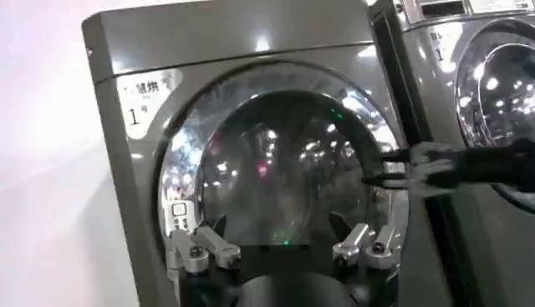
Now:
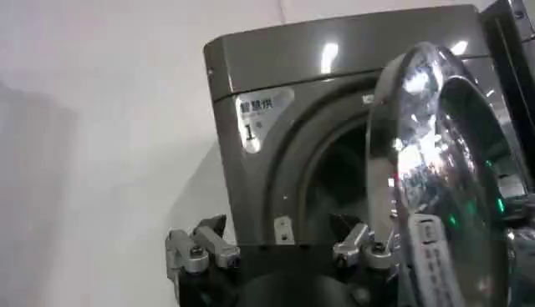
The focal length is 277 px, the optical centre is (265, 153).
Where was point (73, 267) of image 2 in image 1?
out of view
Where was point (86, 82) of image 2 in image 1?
out of view
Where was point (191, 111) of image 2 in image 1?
hidden
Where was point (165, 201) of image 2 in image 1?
[78, 197]
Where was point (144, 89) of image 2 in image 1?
[46, 75]
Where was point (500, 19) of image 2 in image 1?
[386, 11]
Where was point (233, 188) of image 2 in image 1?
[118, 176]
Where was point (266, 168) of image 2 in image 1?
[152, 153]
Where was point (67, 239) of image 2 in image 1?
out of view
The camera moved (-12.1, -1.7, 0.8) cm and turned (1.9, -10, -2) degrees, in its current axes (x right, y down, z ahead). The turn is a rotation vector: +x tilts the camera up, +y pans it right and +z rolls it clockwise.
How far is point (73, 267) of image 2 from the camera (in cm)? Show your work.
Same point in image 1: out of view, so can't triangulate
Depth ≈ 111.1 cm
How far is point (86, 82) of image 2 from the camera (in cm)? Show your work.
Same point in image 1: out of view, so can't triangulate
Depth ≈ 125.0 cm
